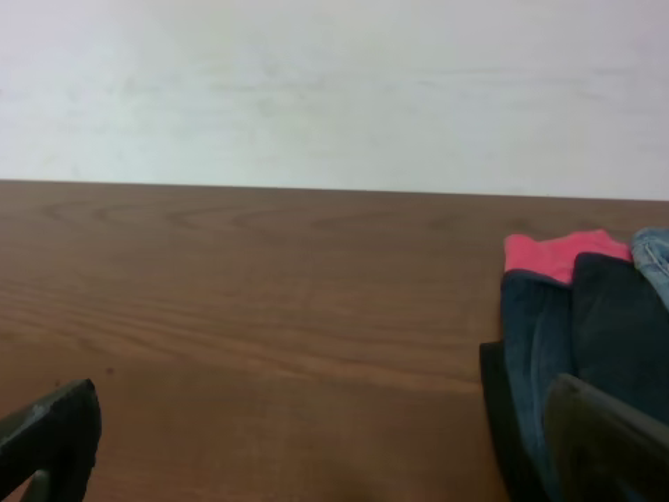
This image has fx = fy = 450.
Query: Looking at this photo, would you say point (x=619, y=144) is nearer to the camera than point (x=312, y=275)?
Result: no
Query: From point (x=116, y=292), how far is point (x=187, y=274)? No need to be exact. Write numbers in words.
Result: seven centimetres
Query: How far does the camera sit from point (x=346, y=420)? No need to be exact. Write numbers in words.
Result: thirty centimetres
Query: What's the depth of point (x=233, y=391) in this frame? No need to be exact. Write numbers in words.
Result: thirty-two centimetres
